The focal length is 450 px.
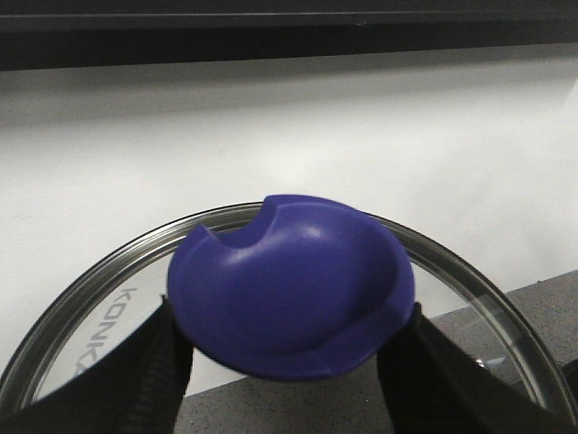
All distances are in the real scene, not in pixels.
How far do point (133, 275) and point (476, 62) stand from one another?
1.074 feet

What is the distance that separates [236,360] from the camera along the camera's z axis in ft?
0.30

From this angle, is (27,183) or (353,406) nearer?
(27,183)

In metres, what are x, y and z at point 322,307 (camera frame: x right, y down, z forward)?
(0.008, 0.022, 0.109)

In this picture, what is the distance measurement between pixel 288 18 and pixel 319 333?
0.17 metres

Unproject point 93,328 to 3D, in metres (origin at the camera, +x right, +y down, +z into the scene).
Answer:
(-0.069, 0.039, 0.164)

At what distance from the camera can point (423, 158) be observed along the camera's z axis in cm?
39.6

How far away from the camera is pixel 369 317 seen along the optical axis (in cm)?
10.2

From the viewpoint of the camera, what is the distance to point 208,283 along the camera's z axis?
0.355 ft

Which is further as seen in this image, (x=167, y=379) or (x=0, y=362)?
(x=0, y=362)

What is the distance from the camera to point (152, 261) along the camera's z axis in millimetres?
175

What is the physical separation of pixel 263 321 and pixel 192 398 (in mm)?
346

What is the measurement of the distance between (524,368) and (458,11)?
0.20 metres

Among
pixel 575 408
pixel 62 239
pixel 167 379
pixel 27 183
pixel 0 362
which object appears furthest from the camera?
pixel 0 362

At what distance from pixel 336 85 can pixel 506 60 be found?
166 mm

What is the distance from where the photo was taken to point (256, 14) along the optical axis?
8.56 inches

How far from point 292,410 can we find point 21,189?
0.28 m

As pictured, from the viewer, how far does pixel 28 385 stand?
0.476 feet

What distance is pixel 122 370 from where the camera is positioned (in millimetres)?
77

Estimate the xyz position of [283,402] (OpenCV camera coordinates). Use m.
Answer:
(-0.004, 0.165, 0.414)

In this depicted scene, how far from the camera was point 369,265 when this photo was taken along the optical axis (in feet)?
0.37

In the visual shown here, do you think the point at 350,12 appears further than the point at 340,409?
No

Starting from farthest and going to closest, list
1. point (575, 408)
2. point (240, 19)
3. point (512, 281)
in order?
point (512, 281) → point (240, 19) → point (575, 408)
